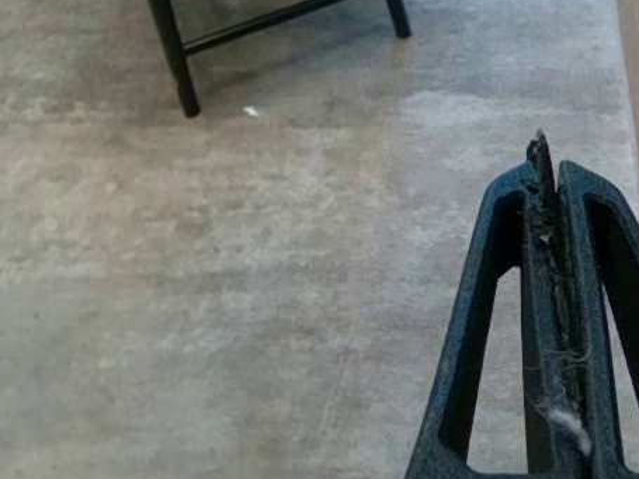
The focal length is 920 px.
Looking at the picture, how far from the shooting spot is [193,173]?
61.21 inches

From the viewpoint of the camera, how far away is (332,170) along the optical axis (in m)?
1.501

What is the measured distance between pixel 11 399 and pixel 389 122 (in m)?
0.711

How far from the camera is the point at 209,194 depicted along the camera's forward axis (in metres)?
1.521

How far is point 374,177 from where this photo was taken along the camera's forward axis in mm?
1477

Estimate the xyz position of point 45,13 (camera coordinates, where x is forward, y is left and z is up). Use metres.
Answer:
(1.851, 0.511, 0.433)

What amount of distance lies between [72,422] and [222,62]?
27.29 inches

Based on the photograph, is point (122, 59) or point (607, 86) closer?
point (607, 86)

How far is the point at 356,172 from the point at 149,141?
36.8cm

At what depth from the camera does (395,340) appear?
1305 millimetres

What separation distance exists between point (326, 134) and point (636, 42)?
570 millimetres

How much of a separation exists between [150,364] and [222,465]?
197mm

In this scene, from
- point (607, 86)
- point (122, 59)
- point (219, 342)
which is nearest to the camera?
point (219, 342)

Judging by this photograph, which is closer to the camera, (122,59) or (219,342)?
(219,342)

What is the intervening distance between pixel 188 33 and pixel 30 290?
0.564 metres

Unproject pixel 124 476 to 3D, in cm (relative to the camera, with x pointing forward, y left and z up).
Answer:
(127.3, 25.2, -31.7)

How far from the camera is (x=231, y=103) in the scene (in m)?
1.628

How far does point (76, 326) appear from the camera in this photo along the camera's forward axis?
4.672ft

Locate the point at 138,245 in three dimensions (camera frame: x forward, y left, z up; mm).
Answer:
(1488, 273, -9)

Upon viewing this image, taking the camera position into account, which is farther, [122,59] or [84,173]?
[122,59]

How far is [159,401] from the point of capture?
4.352 ft

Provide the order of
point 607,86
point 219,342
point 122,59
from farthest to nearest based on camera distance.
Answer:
point 122,59 > point 607,86 > point 219,342

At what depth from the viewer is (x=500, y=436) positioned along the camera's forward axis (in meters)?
1.141
